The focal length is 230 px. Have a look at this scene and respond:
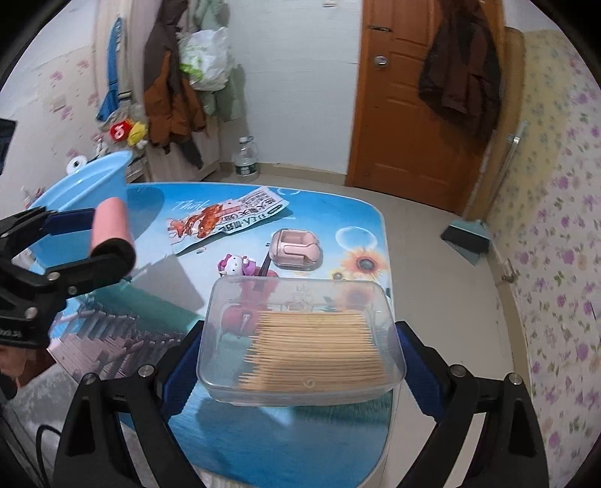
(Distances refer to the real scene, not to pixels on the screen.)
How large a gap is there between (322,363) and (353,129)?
59.83 inches

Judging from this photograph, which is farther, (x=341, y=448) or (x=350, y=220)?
(x=350, y=220)

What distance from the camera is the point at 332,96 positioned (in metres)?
1.18

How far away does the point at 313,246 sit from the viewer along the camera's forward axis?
0.728ft

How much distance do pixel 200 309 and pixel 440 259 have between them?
4.019 ft

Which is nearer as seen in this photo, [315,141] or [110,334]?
[110,334]

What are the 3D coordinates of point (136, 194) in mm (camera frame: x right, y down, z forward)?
(-332, -128, 365)

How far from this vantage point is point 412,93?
3.278 ft

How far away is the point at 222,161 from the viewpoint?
1724 mm

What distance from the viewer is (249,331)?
9.6cm

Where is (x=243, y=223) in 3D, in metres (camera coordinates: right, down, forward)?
(-0.072, -0.042, 0.279)

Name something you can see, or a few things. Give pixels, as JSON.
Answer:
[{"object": "clear toothpick box", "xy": [301, 338]}]

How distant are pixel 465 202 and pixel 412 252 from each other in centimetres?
75.6

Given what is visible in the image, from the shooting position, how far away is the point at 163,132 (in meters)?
0.89

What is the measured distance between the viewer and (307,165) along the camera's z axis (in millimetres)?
1584

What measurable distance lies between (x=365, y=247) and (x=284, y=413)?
198 millimetres

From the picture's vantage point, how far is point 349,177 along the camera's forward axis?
5.048ft

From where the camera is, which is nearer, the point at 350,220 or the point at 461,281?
the point at 350,220
